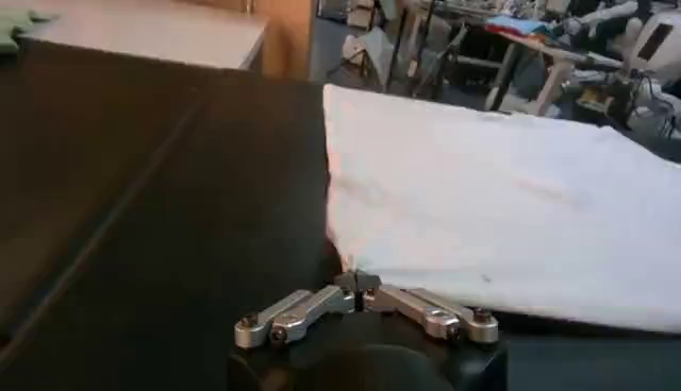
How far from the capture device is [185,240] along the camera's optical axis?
0.273 meters

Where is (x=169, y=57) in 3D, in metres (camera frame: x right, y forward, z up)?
(-0.301, 0.625, 0.247)

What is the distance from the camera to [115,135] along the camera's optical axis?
38.2 centimetres

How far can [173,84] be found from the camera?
1.722ft

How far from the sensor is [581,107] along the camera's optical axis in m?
3.105

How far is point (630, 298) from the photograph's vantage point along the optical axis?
0.941 ft

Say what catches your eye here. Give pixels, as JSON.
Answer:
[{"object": "cloth", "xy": [500, 203]}]

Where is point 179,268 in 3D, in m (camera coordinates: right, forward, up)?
(-0.113, 0.250, -0.052)

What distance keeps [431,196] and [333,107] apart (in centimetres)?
23.7

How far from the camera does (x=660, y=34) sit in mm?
1759

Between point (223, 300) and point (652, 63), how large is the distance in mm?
2382

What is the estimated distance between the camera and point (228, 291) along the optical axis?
24.1 centimetres

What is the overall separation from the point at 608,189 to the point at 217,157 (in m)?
0.506

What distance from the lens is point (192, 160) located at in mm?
366

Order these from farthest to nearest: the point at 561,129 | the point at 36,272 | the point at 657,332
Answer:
1. the point at 561,129
2. the point at 657,332
3. the point at 36,272

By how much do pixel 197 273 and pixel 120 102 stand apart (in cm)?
31.9

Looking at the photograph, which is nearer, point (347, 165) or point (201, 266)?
point (201, 266)
